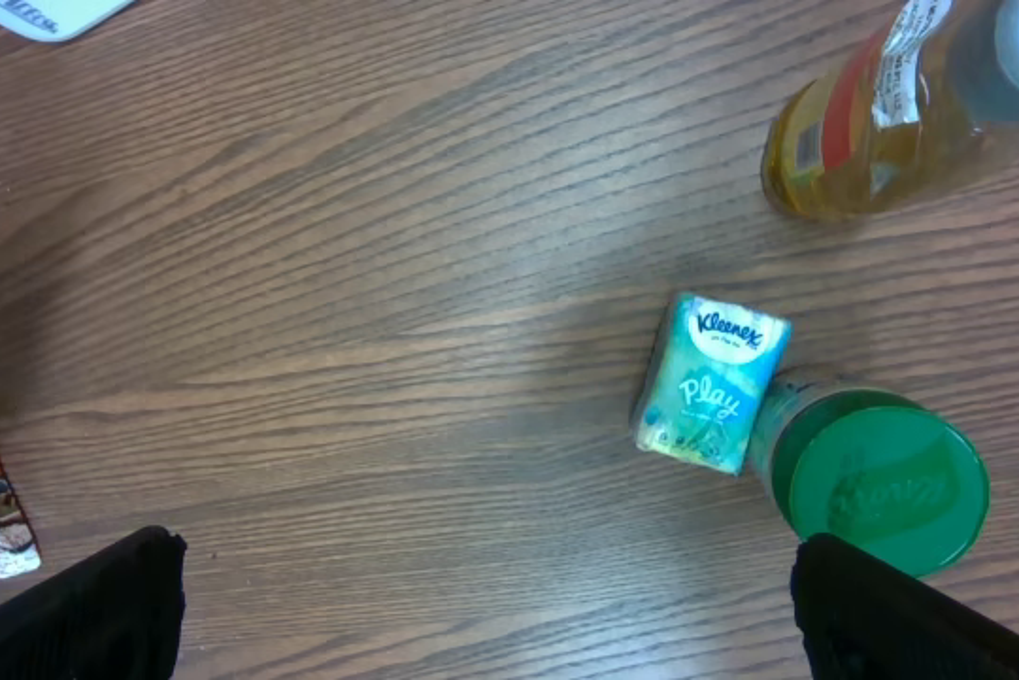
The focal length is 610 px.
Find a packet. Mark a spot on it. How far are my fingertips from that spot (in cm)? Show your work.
Where the fingertips would meet: at (501, 562), depth: about 9.5 cm
Packet: at (719, 346), depth: about 26.6 cm
Ahead = object depth - fingertip depth = 26.6 - 9.5 = 17.1 cm
Right of the fingertips: about 9.5 cm
Down from the fingertips: about -3.1 cm
Distance = sqrt(ahead^2 + right^2 + down^2) = sqrt(17.1^2 + 9.5^2 + (-3.1)^2) = 19.8 cm
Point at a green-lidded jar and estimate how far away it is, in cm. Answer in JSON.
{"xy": [870, 471], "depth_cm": 21.4}
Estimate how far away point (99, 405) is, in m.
0.360
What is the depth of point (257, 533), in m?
0.352
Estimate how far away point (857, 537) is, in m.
0.215
